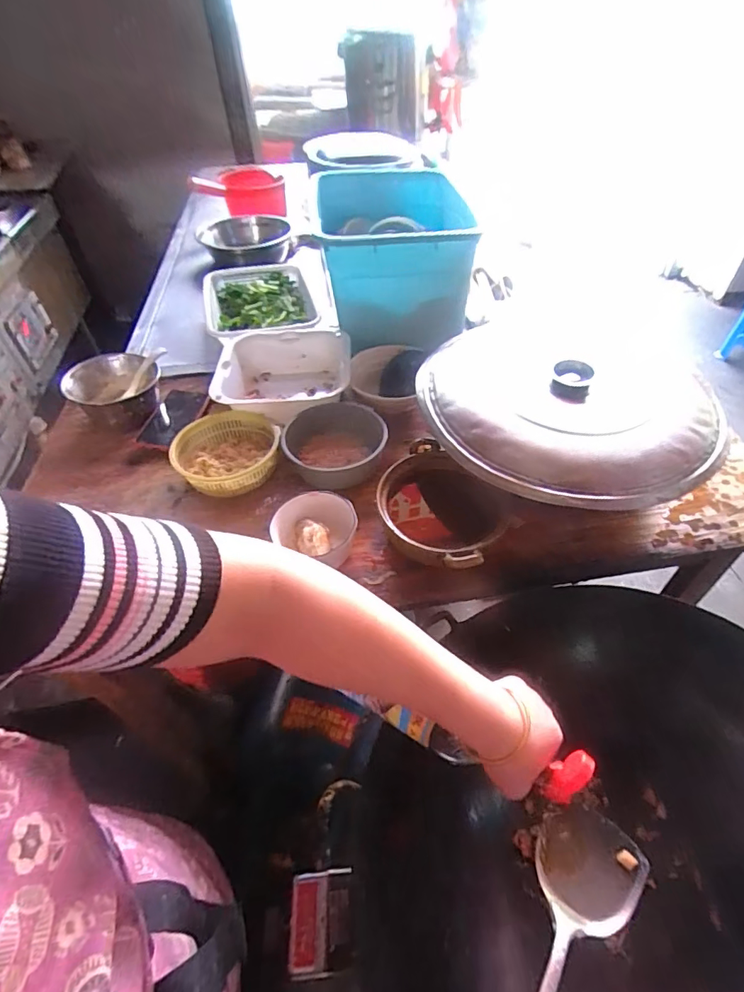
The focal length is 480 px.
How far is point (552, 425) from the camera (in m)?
0.644
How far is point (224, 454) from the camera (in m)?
0.713
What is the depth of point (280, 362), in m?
0.827
